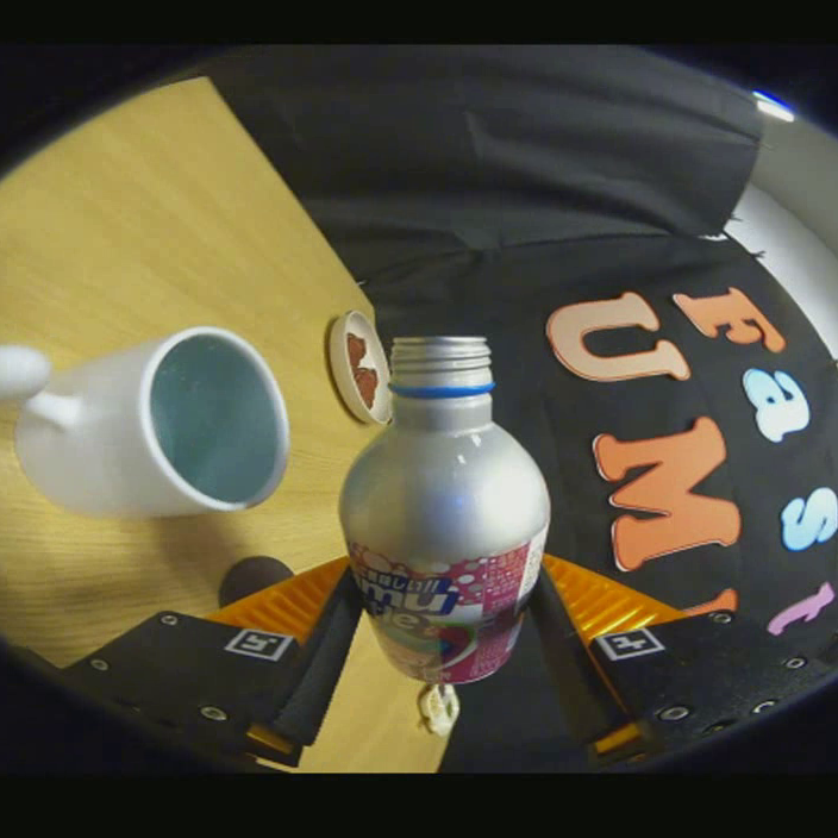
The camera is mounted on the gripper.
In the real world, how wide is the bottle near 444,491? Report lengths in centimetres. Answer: 6
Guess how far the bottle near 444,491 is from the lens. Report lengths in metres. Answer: 0.09
